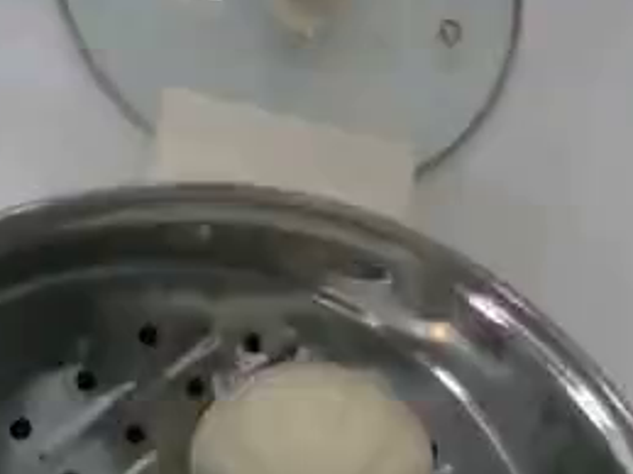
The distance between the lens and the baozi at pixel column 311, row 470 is 18.4 centimeters.
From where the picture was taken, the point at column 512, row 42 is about 50.0 centimeters away.
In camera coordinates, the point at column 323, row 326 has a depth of 26.4 centimeters.
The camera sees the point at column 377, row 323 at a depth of 25.7 centimeters.
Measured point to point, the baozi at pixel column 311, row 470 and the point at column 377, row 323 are 8.0 centimeters apart.
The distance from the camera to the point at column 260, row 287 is 26.5 centimeters.
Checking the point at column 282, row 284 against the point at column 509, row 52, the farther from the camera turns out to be the point at column 509, row 52.
